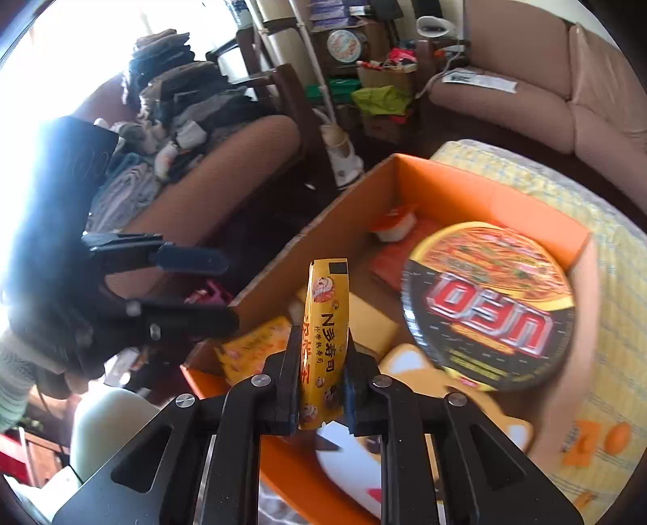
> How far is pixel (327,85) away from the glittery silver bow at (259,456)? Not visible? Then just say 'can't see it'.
can't see it
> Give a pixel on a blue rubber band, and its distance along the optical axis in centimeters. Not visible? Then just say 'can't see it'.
can't see it
> Does pixel (333,440) appear closer to the camera than the box at (477,194) in this picture? Not visible? Then just say 'can't see it'.
Yes.
> Tell me the distance from the viewpoint to the chair at (202,178). Not visible? Then just say 'can't see it'.
About 56.0cm.
> At what distance from the camera does pixel (420,383) appear?
About 14.4cm.
